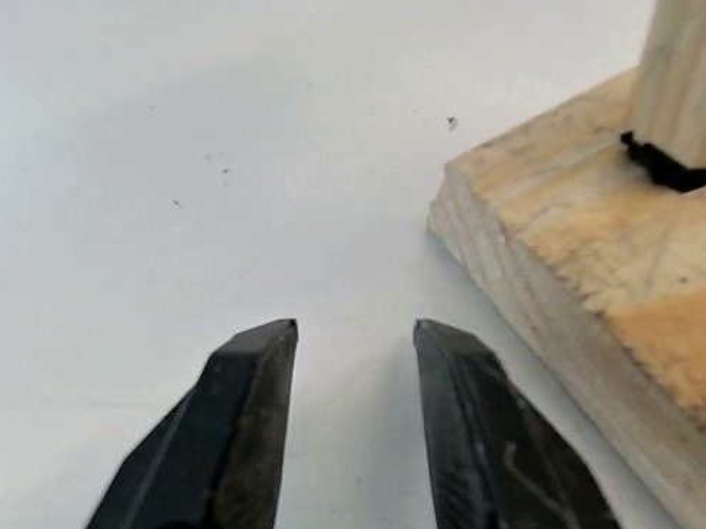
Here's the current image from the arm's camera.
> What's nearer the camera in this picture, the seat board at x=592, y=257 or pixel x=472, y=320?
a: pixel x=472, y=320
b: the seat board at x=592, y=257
b
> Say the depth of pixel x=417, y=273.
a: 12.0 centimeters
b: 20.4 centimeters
a
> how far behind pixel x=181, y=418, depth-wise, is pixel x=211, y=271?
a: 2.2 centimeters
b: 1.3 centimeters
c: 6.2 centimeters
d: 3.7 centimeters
c
